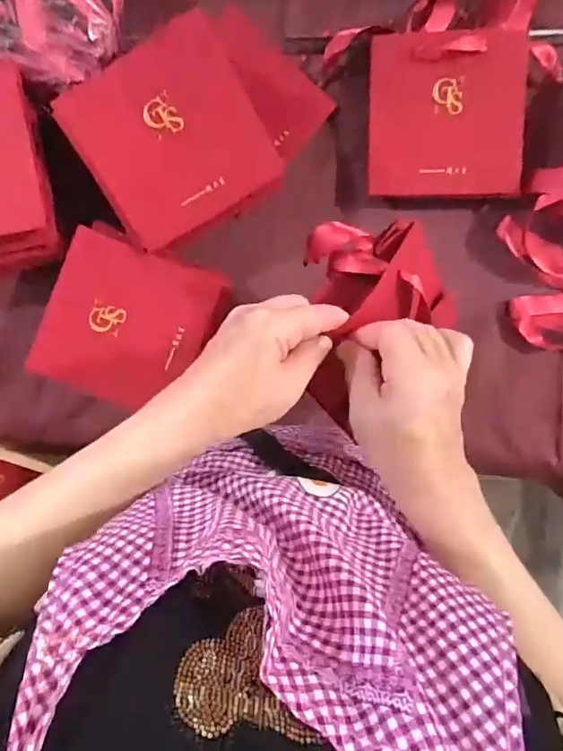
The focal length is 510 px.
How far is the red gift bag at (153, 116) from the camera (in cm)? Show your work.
Opposite edges: (122, 55), (223, 212)
True size ~ 16.0 cm
Apparent size = sqrt((223 - 122)**2 + (212 - 55)**2) = 187 px
Depth = focal length * true size / apparent size = 510 * 16.0 / 187 = 43.6 cm
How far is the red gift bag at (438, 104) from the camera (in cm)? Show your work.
Opposite edges: (448, 31), (448, 197)
True size ~ 15.6 cm
Apparent size = 197 - 31 = 166 px
Depth = focal length * true size / apparent size = 510 * 15.6 / 166 = 47.9 cm
